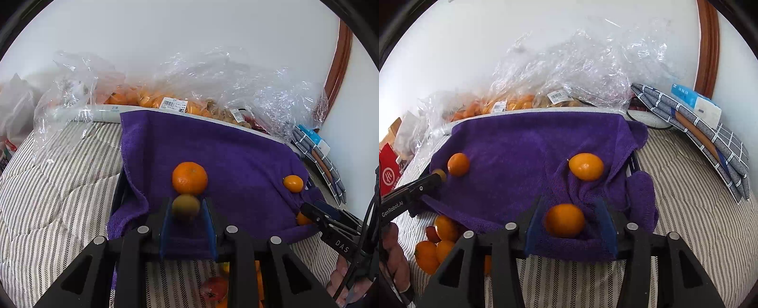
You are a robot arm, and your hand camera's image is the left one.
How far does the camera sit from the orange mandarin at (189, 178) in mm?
About 151 mm
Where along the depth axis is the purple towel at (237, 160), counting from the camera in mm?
About 240 mm
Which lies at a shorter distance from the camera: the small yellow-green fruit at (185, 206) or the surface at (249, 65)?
The small yellow-green fruit at (185, 206)
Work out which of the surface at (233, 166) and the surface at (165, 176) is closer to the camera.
The surface at (165, 176)
